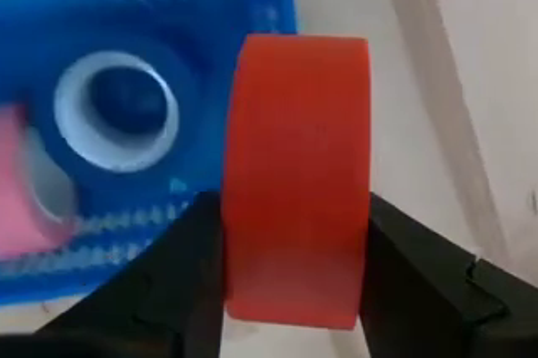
Operator: Measure longest side of the red tape roll at column 298, row 150. Use centimeters. Answer in a sentence.
Robot: At full length, the red tape roll at column 298, row 150 measures close to 5.2 centimetres.
Operator: What's the minimum gripper opening that fits around the red tape roll at column 298, row 150? Use centimeters. Answer in a sentence.
Robot: The width across the red tape roll at column 298, row 150 works out to 2.3 centimetres.
Operator: What is the distance between the camera and the red tape roll at column 298, row 150? Use centimeters. Answer in a sentence.
Robot: Looking through the camera, the red tape roll at column 298, row 150 is about 8.9 centimetres away.
